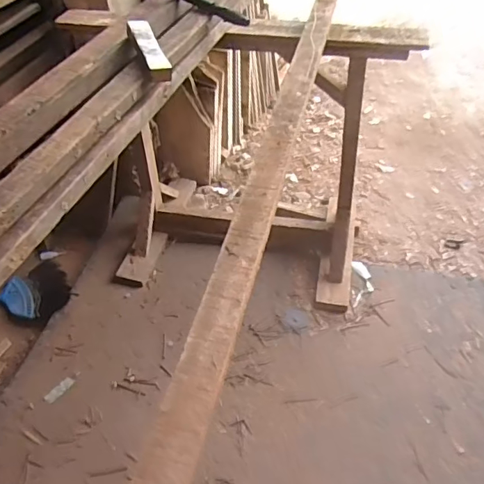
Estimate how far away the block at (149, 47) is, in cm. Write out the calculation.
Edge pixels: (134, 20), (166, 81)
Actual span: about 14.3 cm
Span in the image = sqrt((166 - 134)^2 + (81 - 20)^2) = 69 px
Focal length: about 490 px
Distance from the camera = focal length * actual span / span in the image = 490 * 14.3 / 69 = 101.6 cm
